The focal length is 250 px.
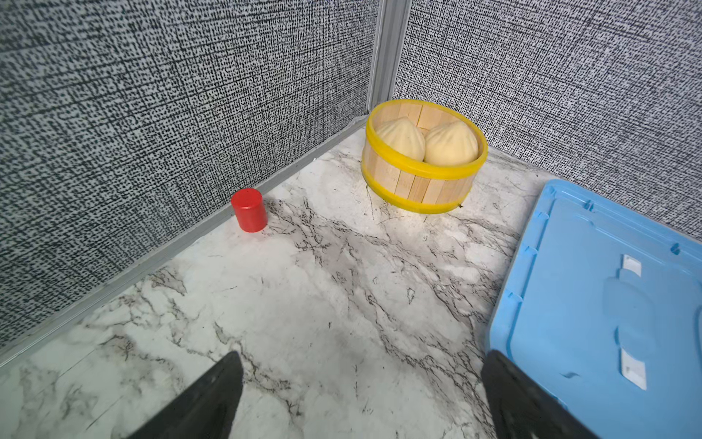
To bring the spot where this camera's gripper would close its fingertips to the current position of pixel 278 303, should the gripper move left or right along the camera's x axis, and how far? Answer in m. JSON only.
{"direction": "left", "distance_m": 0.076}

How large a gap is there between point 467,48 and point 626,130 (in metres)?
0.275

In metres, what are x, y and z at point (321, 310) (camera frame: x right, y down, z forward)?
(-0.037, 0.074, 0.226)

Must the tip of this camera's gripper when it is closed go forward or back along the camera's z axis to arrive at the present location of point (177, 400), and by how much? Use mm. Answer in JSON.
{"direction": "back", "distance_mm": 26}

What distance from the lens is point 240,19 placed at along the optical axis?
0.860ft

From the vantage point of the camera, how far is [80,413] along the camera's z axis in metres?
0.164

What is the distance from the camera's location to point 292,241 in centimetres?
26.8

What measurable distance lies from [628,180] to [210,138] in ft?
2.079

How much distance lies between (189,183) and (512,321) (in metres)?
0.384

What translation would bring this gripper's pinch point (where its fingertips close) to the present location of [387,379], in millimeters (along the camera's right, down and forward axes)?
(21, 66, 104)

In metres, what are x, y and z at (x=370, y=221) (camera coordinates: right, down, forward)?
(0.011, -0.004, 0.301)

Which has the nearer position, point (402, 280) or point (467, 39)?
point (402, 280)

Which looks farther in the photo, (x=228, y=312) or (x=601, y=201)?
(x=601, y=201)

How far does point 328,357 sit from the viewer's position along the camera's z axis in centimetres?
20.3

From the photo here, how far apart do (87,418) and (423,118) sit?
456 mm

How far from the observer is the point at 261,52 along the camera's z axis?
0.978 ft

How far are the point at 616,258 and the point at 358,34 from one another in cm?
49.2

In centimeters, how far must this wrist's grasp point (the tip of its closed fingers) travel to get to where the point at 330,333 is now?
12.9

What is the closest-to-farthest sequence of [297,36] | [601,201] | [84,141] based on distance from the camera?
[84,141], [297,36], [601,201]

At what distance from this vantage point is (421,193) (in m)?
0.299

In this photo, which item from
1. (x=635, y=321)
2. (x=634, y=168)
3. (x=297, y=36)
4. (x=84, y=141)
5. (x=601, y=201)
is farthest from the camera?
(x=634, y=168)

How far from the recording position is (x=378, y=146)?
0.295 m

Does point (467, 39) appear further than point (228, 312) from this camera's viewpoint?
Yes

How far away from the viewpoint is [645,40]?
32.6cm

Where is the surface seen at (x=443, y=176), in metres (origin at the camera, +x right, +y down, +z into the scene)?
(0.094, -0.051, 0.281)

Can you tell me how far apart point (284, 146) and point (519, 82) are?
0.412 metres

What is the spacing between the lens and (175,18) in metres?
0.218
